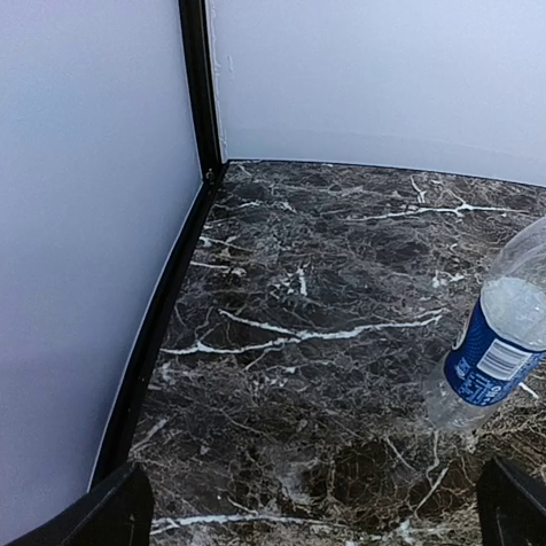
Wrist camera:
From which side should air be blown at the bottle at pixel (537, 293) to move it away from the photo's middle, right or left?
left

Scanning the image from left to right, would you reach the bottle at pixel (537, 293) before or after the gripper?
after

